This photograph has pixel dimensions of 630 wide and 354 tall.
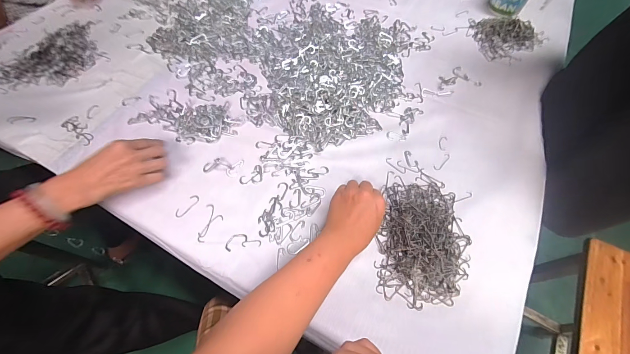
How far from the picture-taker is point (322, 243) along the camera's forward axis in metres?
0.368

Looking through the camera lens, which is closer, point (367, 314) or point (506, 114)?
point (367, 314)

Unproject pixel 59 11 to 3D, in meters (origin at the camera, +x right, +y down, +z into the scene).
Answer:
(-0.650, -0.421, 0.750)

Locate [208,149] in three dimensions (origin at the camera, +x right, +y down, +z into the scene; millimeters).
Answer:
(-195, -50, 538)

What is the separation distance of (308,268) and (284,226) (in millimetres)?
132

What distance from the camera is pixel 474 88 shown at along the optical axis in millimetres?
619

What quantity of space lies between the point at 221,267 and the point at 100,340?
1.693 feet

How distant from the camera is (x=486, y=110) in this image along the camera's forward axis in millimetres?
589

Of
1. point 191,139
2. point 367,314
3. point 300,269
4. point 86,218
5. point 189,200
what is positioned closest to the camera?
point 300,269

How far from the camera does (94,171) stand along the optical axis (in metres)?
0.417

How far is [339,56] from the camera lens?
0.647 metres

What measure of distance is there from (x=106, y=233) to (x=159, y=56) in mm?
625

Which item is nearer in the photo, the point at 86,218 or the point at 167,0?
the point at 167,0

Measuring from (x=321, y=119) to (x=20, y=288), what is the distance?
26.99 inches

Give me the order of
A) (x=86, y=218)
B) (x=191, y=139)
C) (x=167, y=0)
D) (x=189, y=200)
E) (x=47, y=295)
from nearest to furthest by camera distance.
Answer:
1. (x=189, y=200)
2. (x=191, y=139)
3. (x=47, y=295)
4. (x=167, y=0)
5. (x=86, y=218)

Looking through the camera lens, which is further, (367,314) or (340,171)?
(340,171)

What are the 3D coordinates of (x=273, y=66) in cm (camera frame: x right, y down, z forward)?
(-9.2, -24.2, 64.7)

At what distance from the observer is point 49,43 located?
0.677m

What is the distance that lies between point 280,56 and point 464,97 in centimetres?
40.3

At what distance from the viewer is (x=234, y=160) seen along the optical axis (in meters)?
0.524

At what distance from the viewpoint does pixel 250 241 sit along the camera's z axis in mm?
451

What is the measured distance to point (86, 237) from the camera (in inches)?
35.58

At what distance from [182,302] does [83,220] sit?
384 mm
